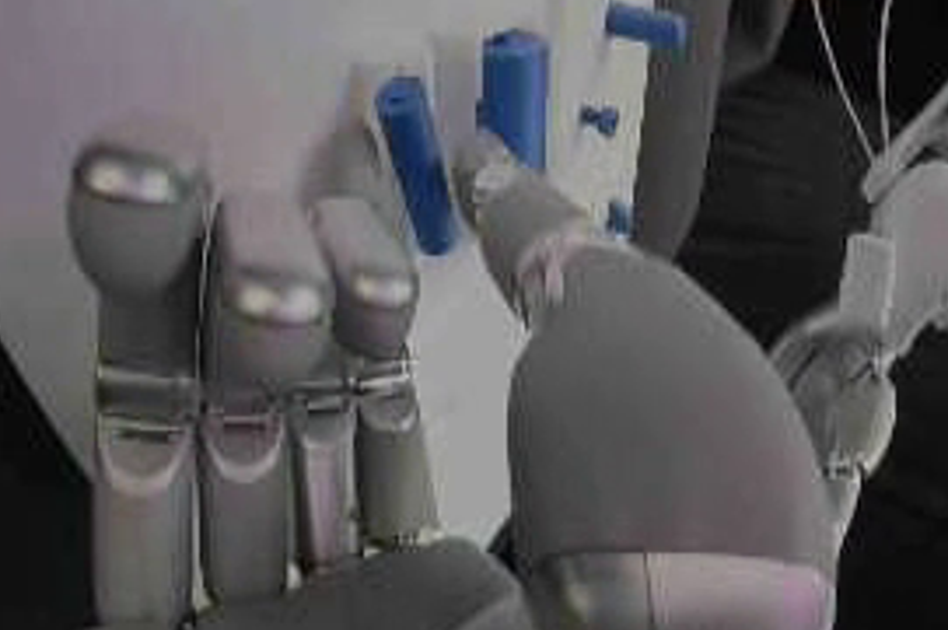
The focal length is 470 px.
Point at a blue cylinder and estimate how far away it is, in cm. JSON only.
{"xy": [515, 64], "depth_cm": 14.2}
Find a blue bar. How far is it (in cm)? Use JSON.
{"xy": [666, 29], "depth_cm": 20.4}
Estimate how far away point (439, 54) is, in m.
0.152
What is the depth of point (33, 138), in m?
0.074
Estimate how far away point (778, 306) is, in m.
1.136
